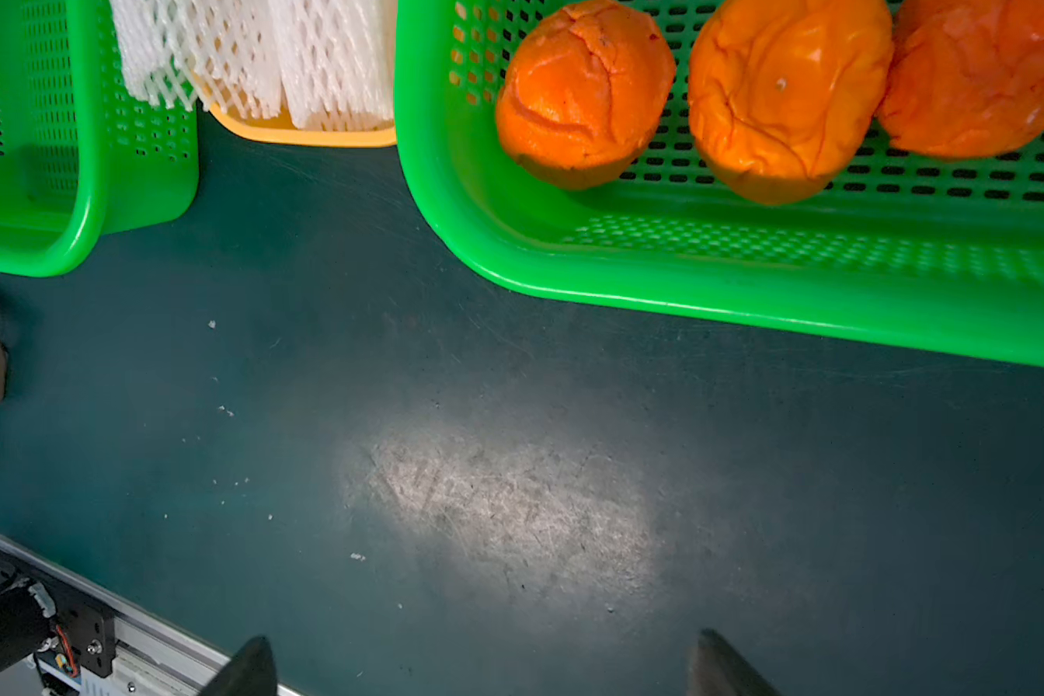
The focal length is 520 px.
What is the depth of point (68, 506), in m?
0.503
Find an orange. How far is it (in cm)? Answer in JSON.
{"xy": [590, 72], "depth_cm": 19.5}
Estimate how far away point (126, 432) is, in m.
0.449
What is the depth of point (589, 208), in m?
0.255
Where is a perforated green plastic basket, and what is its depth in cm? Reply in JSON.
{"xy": [937, 241], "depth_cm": 20.5}
